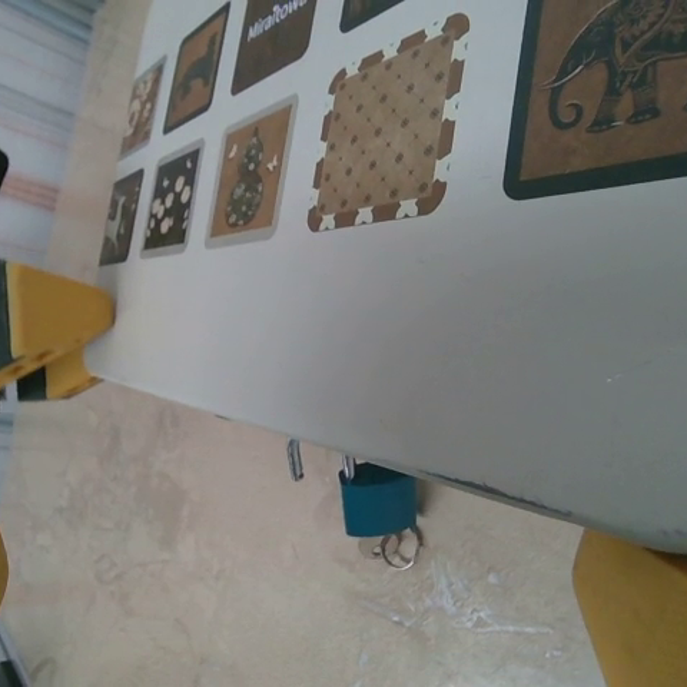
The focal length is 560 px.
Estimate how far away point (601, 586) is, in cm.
8.8
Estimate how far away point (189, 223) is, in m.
0.18
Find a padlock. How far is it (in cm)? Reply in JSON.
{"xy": [378, 494], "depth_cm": 18.9}
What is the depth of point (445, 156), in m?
0.10
